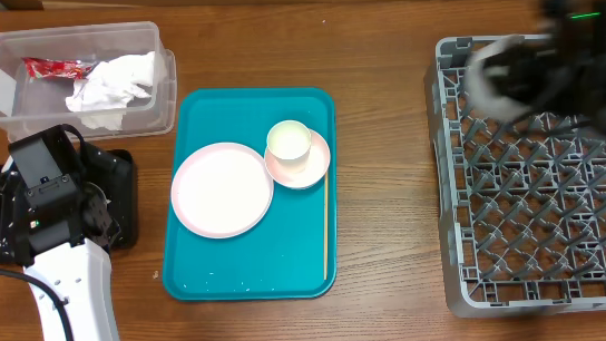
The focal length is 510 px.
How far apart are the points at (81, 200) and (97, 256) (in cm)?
6.6
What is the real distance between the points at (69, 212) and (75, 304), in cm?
9.7
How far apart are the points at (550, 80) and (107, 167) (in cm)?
56.9
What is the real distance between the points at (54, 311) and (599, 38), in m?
0.564
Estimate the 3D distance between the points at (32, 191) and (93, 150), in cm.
16.0
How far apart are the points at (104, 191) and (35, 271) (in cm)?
21.9
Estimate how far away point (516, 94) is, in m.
0.577
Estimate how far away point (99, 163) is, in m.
0.684
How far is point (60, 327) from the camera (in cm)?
43.5
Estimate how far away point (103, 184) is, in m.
0.670
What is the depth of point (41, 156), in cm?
52.9
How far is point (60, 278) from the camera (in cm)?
46.0
